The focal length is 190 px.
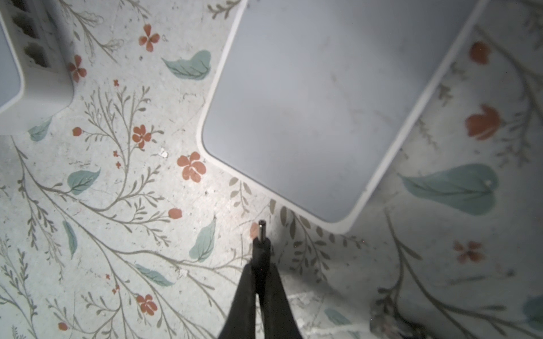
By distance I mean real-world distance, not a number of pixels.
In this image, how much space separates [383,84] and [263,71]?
52 millimetres

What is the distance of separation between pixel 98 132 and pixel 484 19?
0.191 meters

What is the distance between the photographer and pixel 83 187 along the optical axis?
122 mm

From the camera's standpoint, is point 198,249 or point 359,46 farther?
point 198,249

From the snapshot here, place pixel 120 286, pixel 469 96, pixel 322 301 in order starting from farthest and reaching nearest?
pixel 120 286
pixel 322 301
pixel 469 96

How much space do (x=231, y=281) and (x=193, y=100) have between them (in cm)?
9.6

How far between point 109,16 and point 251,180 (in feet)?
0.383

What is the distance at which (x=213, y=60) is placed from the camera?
93 mm

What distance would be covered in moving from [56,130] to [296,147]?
158mm

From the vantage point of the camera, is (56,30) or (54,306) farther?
(54,306)

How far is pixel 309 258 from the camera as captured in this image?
99mm

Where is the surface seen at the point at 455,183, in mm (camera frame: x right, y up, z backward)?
(75, -5, -83)

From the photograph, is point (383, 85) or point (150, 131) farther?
point (150, 131)

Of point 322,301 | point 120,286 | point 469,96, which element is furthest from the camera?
point 120,286

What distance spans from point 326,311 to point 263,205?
0.199 ft

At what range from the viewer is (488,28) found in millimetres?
73

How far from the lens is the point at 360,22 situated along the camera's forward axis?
79 millimetres

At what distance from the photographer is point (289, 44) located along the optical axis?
85 millimetres

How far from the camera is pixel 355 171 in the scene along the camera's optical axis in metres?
0.088

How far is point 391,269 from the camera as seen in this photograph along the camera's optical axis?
0.093 m

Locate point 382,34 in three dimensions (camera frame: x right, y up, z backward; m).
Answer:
(0.044, 0.051, -0.078)

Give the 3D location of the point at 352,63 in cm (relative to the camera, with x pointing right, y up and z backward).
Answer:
(3.3, 4.2, -8.1)

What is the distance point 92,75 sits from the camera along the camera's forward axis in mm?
108
